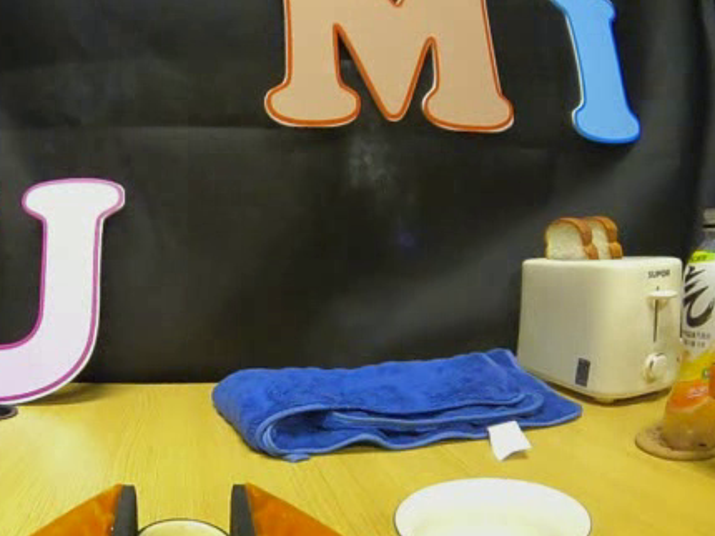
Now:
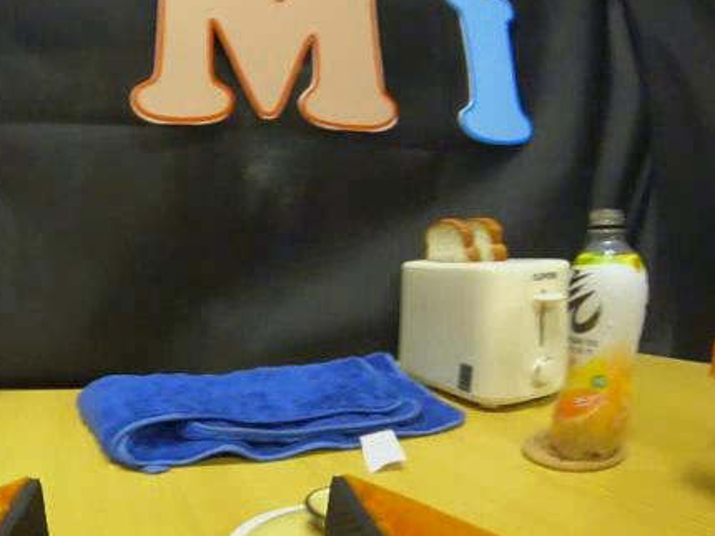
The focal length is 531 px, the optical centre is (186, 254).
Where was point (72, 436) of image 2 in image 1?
[212, 427]
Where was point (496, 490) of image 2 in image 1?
[611, 477]
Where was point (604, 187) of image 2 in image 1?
[710, 184]
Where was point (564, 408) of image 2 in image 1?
[677, 400]
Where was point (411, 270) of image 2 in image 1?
[531, 267]
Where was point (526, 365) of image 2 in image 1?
[640, 359]
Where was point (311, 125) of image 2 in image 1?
[434, 127]
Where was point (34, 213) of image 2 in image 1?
[169, 213]
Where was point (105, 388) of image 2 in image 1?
[243, 381]
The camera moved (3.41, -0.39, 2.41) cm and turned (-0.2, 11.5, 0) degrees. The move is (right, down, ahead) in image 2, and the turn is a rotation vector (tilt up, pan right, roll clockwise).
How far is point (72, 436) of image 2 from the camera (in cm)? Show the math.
Match in image 1: (212, 427)
Lens distortion: too large to triangulate
Estimated depth: about 46.1 cm
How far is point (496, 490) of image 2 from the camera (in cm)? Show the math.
Match in image 1: (611, 477)
Lens distortion: too large to triangulate
Estimated depth: about 30.3 cm
